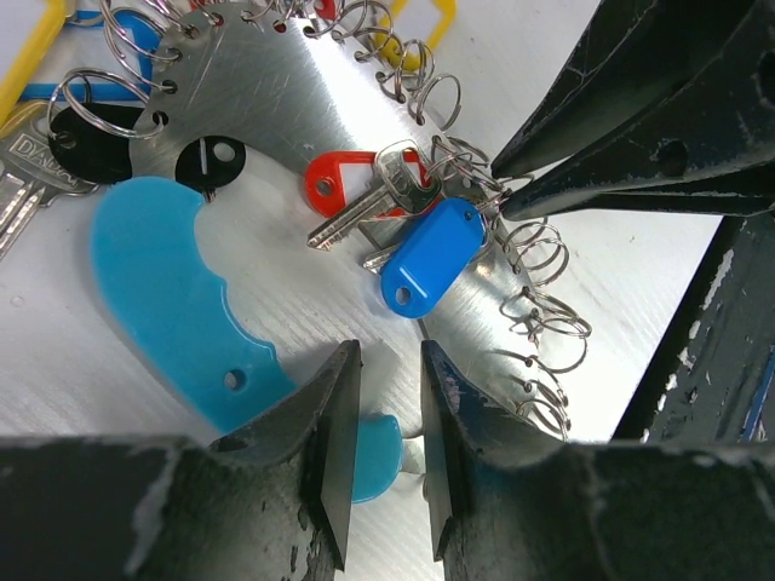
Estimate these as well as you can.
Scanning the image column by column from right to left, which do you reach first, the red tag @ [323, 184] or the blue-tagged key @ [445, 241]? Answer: the blue-tagged key
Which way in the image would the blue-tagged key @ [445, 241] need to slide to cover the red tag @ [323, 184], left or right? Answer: left
